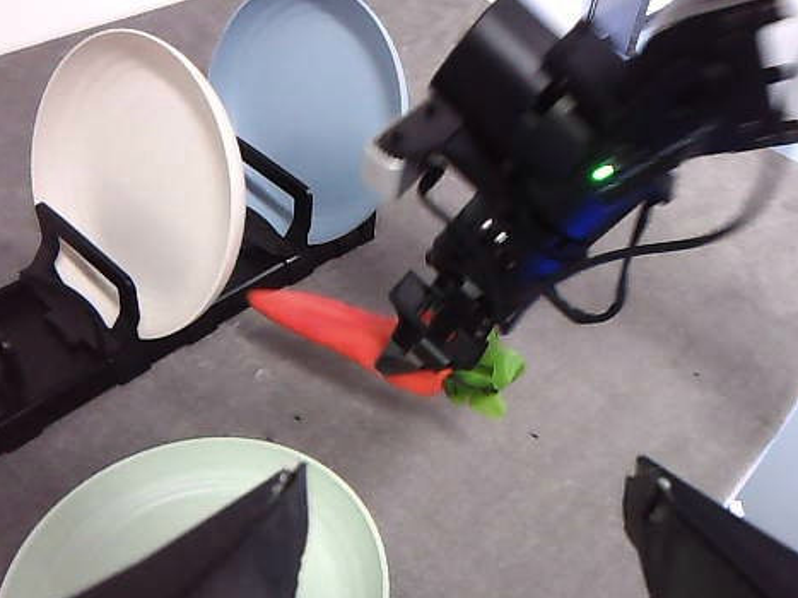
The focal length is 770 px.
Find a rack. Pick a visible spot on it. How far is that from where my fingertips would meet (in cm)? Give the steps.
Where the fingertips would meet: pixel (470, 485), depth ≈ 13.3 cm
Rack: pixel (4, 363), depth ≈ 45.6 cm
Forward = object depth - fingertip depth = 45.6 - 13.3 = 32.3 cm
Right of the fingertips ≈ -27.2 cm
Down from the fingertips ≈ -0.7 cm
Total distance = √(forward² + right² + down²) = √(32.3² + (-27.2)² + (-0.7)²) = 42.2 cm
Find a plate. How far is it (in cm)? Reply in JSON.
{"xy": [308, 79], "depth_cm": 62.2}
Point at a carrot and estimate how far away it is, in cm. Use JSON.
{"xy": [352, 332], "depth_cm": 52.3}
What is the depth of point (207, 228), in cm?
50.2
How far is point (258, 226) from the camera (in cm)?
61.5
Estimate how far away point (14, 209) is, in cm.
62.6
